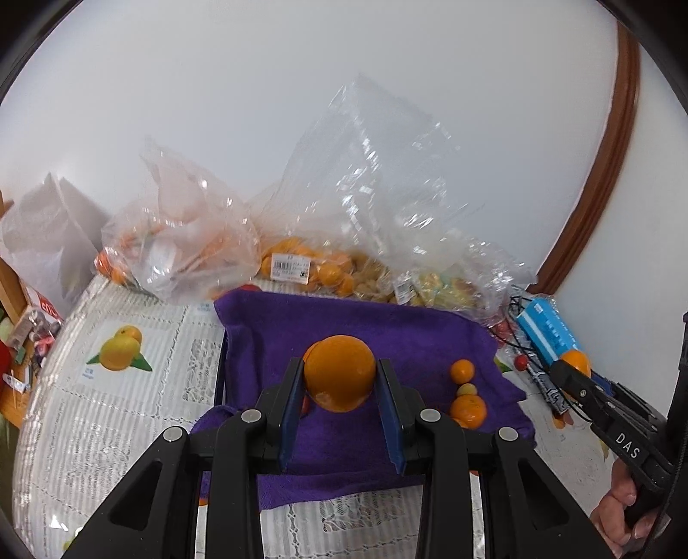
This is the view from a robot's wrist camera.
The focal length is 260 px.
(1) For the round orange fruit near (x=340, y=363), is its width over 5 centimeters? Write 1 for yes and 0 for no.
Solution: 0
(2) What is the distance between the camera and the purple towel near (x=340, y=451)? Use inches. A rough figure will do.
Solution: 8
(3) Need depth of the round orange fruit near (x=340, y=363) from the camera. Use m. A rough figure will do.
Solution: 0.11
